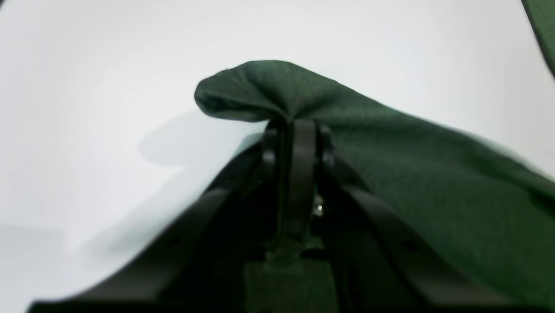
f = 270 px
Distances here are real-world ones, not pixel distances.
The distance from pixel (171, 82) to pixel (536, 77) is 38.0 cm.
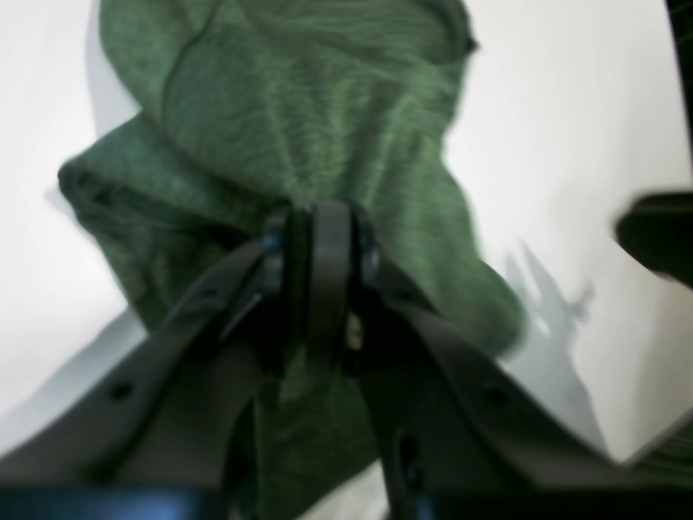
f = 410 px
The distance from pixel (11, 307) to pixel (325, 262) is 11.0 cm.
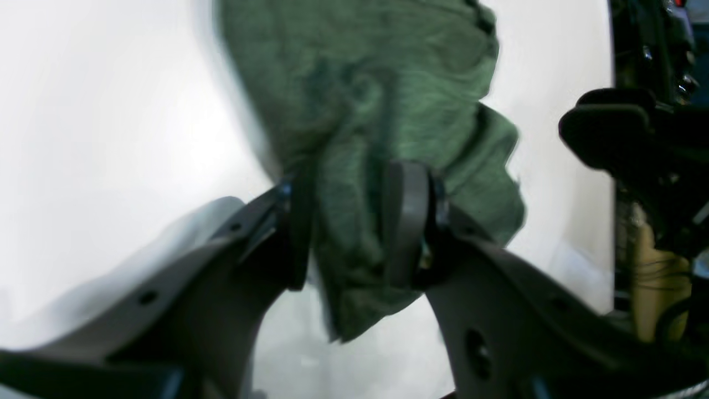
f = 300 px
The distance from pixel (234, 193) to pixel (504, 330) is 12.6 cm.
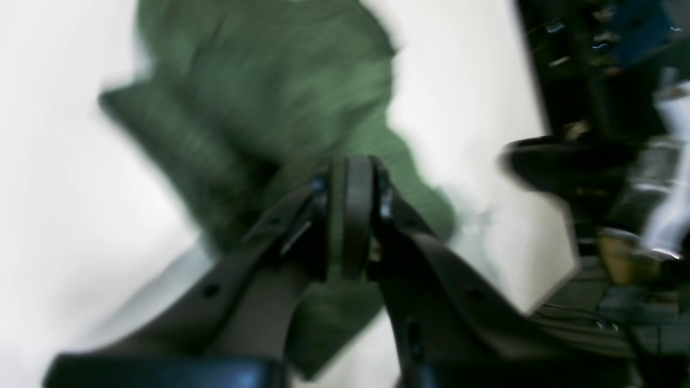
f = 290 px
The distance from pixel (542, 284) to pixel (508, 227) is 12.4 cm.
